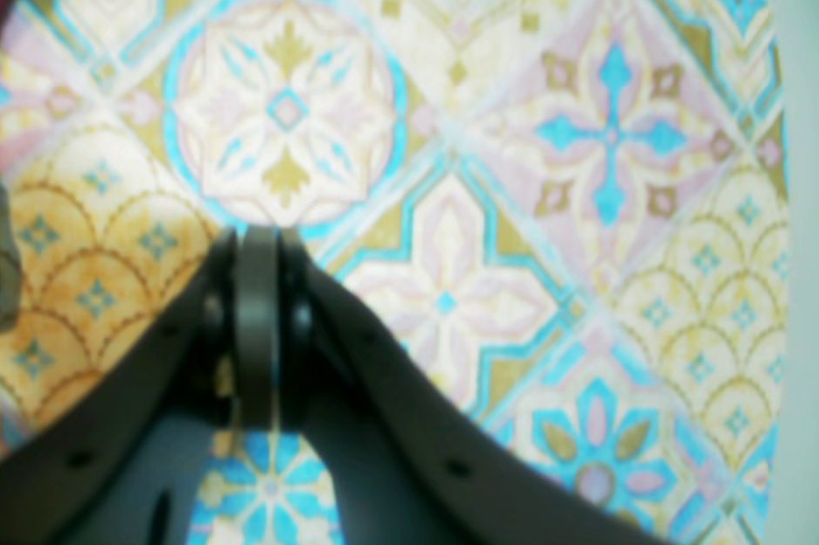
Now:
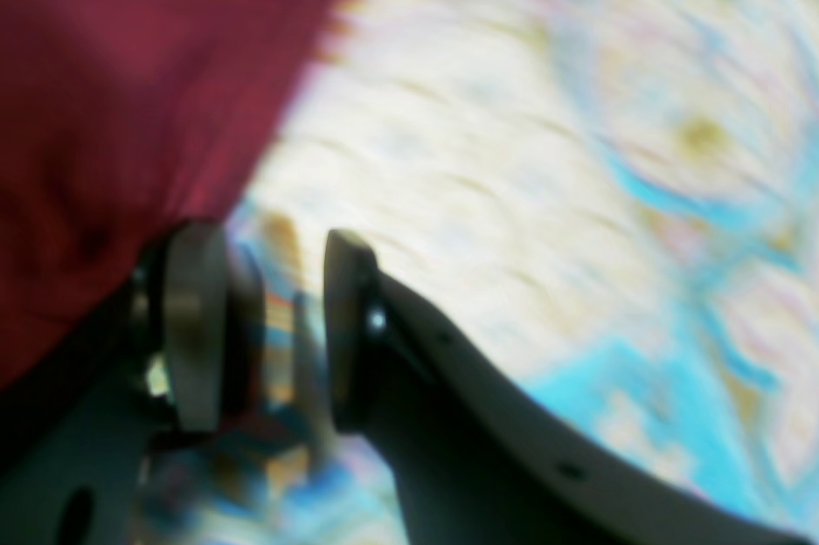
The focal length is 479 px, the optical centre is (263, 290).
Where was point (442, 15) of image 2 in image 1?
[53, 123]
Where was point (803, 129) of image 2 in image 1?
[379, 151]
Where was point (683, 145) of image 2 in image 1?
[279, 185]
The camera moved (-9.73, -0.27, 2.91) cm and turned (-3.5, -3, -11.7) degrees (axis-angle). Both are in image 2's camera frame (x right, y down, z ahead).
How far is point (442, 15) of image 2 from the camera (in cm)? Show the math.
In image 1: (53, 123)
Lens distortion: small
Corrected for the turn = (53, 123) rotated by (3.5, 3, 11.7) degrees = (118, 56)
Parallax in x = 118 - 442 = -324 px
Pixels from centre = 118 - 263 = -145 px
Depth = (focal length × move right - pixels from centre × move ahead) / parallax = (479 × (-9.73) - (-145) × 2.91) / (-324) = (-4660.67 - (-421.95)) / (-324) = -4238.72 / (-324) = 13.1 cm
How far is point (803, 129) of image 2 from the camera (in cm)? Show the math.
In image 1: (379, 151)
Lens distortion: too large to triangulate
Depth ≈ 13.7 cm
